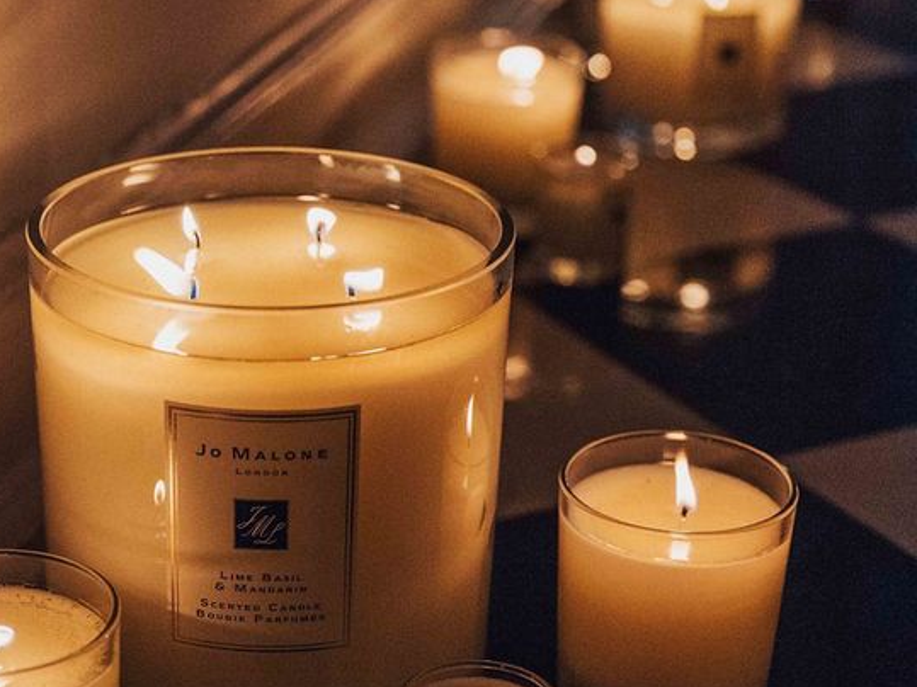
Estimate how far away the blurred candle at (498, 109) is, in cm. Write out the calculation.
Endpoints: (506, 31), (506, 206)
Physical span ≈ 11.1 cm
Apparent span = 206 - 31 = 175 px
Focal length ≈ 1980 px
Depth = focal length · physical span / apparent span = 1980 · 11.1 / 175 = 125.6 cm
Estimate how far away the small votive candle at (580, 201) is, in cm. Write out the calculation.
Endpoints: (596, 138), (574, 287)
Physical span ≈ 9.2 cm
Apparent span = √((596 - 574)² + (287 - 138)²) = 151 px
Depth = focal length · physical span / apparent span = 1980 · 9.2 / 151 = 120.6 cm
